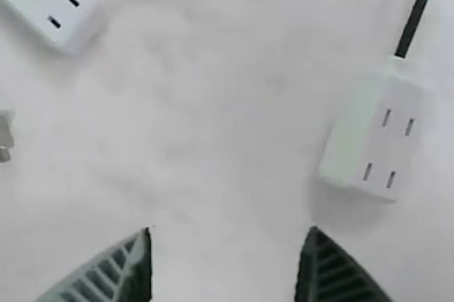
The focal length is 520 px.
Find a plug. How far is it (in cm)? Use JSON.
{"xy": [372, 141], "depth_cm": 22.3}
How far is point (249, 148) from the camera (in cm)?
22.9
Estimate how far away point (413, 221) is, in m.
0.22
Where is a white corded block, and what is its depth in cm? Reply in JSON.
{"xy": [52, 2], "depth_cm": 21.9}
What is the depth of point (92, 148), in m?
0.24
